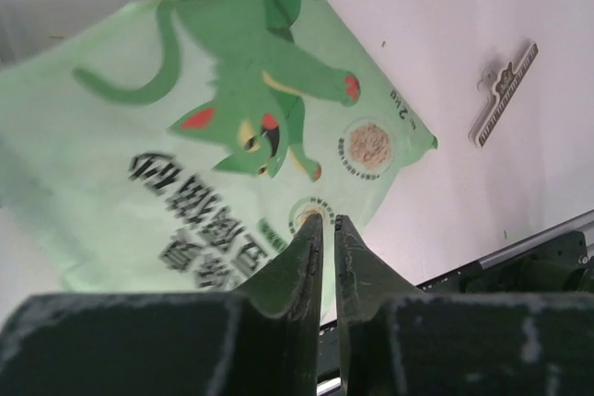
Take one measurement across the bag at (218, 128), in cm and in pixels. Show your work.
Real size ≈ 26.8 cm
Endpoints: (55, 260), (345, 28)
Size in pixels = √((345 − 55)² + (260 − 28)²) = 371 px
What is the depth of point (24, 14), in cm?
27.9
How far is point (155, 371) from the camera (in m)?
0.030
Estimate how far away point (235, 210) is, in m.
0.282
